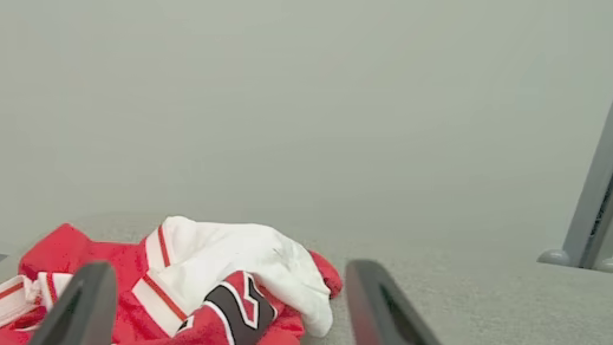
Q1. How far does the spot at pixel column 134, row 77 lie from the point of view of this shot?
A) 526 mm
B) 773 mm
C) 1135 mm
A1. B)

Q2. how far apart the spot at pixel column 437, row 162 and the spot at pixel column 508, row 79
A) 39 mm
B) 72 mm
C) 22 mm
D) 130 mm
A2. D)

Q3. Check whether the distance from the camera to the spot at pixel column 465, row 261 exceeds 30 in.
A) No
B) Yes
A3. A)

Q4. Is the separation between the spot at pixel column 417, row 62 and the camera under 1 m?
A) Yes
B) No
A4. A)

